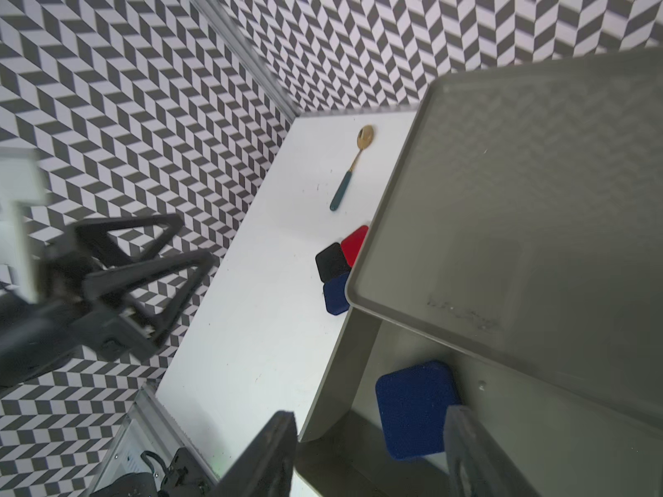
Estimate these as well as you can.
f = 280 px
* **front-most of the surface at (569,213), the surface at (376,174):** surface at (569,213)
* **sensor-to-surface at (210,330) distance (centimetres):** 59.1
* **farther target (the surface at (570,170), the surface at (170,108)):** surface at (170,108)
* **the surface at (559,303) depth value (centimetres):** 13.6
* **line length the surface at (376,174) to the surface at (570,170) (centimetres):** 37.7
* **lens-to-surface at (638,293) distance (centimetres):** 12.1
